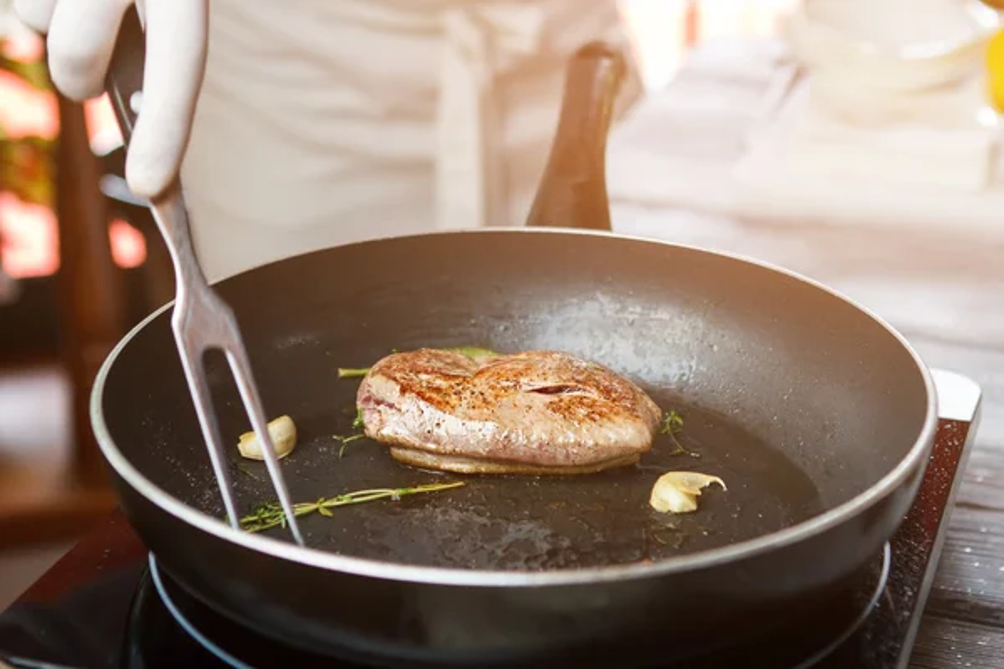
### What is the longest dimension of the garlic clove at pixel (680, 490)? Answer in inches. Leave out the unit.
1

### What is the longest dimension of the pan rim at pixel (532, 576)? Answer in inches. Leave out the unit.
9

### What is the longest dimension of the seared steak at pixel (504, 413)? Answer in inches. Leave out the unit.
4

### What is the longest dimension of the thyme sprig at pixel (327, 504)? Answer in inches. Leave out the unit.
3

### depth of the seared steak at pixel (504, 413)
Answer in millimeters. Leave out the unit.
645

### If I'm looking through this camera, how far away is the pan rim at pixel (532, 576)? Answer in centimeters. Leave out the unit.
48

